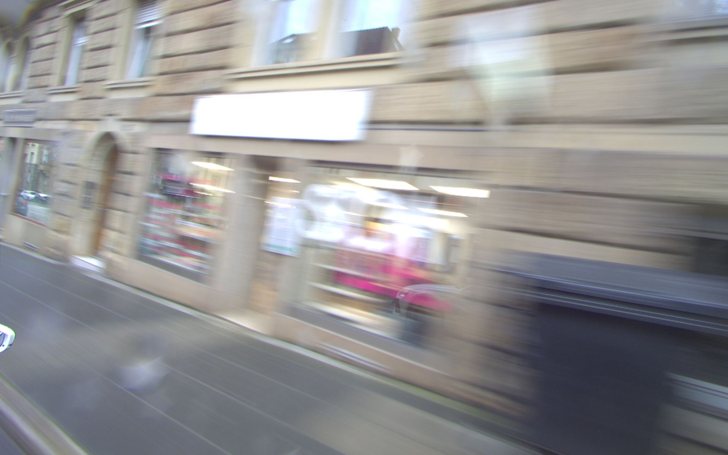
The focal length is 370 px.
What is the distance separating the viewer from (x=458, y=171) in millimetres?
3768

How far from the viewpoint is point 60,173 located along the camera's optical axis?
33.2 ft

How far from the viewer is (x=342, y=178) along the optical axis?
5856 millimetres

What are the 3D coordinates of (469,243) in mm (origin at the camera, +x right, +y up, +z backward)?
(1016, -52, -3645)

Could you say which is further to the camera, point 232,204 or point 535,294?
point 232,204

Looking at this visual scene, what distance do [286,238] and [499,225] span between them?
265 cm

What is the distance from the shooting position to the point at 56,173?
861 centimetres

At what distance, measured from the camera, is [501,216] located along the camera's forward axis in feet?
11.5

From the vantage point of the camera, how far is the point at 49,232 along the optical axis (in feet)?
28.0

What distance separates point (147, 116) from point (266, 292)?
154 inches

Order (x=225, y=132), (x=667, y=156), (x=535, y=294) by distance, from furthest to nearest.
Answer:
(x=225, y=132) > (x=667, y=156) > (x=535, y=294)

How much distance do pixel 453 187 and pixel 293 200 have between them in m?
2.08

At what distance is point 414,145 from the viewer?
406 centimetres

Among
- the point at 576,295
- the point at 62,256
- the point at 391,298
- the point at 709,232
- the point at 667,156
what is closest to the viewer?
the point at 576,295

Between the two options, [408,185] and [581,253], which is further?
[408,185]

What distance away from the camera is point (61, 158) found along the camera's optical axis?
8.53 metres

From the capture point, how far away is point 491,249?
3.52 meters

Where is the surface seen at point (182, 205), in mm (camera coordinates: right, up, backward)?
(-3291, 558, -6741)

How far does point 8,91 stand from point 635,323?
51.5 ft

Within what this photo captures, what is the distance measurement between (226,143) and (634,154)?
5.04 metres

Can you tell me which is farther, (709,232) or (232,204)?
(232,204)

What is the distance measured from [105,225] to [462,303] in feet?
27.0

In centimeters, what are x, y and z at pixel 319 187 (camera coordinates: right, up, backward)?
(-62, 65, -502)
